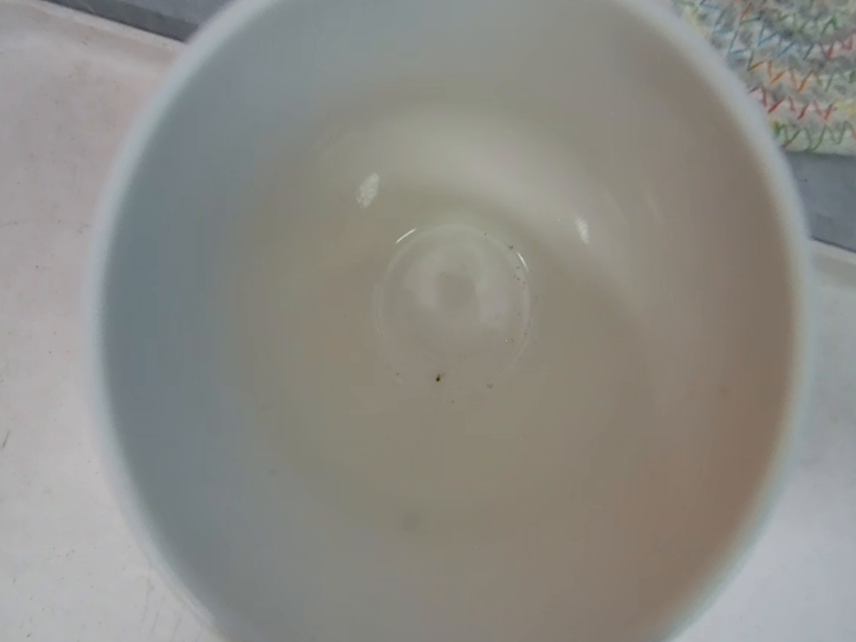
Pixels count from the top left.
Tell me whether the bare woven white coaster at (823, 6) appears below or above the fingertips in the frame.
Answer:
above
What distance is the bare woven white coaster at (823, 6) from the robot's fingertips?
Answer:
7.3in
